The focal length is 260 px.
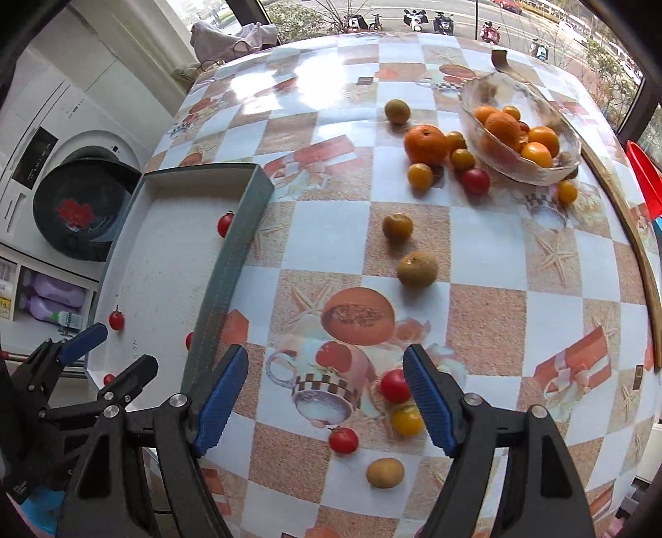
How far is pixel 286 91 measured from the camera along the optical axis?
27.7 cm

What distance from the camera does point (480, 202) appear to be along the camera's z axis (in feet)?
0.572

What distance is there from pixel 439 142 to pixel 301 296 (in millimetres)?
167

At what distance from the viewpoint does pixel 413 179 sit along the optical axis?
182 mm

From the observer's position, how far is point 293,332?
19.0 centimetres

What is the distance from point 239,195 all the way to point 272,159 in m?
0.052

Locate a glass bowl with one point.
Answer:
[533, 171]

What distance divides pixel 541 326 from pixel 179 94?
4.191 feet

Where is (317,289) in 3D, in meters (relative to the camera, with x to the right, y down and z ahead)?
(-0.005, 0.005, 0.193)

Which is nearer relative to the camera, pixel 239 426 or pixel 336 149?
pixel 239 426

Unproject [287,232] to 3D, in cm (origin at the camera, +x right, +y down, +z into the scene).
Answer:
(-3.2, -4.3, 21.4)

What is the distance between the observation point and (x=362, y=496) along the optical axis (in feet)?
0.463

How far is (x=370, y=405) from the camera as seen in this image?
0.530 ft

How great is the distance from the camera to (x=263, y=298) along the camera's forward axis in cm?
20.4

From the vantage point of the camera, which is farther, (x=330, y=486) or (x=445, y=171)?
(x=445, y=171)

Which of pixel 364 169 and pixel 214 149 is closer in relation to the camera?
pixel 364 169

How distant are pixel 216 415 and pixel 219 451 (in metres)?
0.162

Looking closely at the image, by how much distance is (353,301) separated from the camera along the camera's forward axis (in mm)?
184
